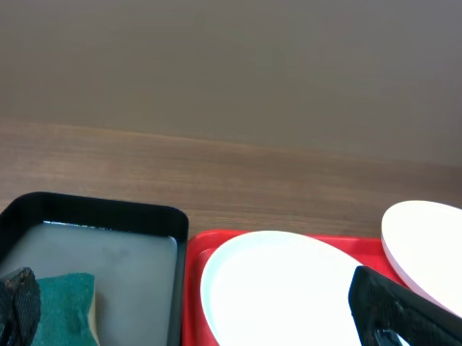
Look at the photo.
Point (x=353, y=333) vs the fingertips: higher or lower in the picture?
Point (x=353, y=333) is lower in the picture.

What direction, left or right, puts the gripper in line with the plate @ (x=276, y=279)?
I'm going with right.

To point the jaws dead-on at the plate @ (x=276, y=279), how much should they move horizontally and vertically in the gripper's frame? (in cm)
It's 8.4cm right and 16.6cm down.

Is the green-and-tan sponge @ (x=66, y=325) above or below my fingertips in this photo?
The green-and-tan sponge @ (x=66, y=325) appears below the fingertips in the photo.

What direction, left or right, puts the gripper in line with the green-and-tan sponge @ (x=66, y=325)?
I'm going with left.

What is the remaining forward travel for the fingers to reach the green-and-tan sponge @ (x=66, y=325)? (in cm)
The green-and-tan sponge @ (x=66, y=325): 8.1cm.

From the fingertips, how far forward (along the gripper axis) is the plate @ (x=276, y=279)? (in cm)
About 16.9cm.

